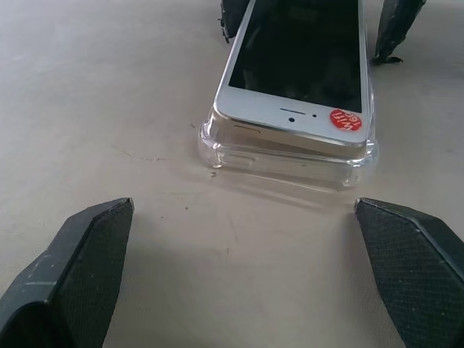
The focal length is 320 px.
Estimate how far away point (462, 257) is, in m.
0.062
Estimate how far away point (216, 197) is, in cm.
11.2
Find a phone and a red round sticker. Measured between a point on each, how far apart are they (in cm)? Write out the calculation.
Phone: pixel (294, 89), depth ≈ 11.8 cm
Red round sticker: pixel (346, 121), depth ≈ 10.9 cm
Gap across the image ≈ 2.1 cm
Depth gap = 11.8 - 10.9 = 0.9 cm
Total distance = √(gap across the image² + depth gap²) = √(2.1² + 0.9²) = 2.3 cm
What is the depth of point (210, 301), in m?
0.091
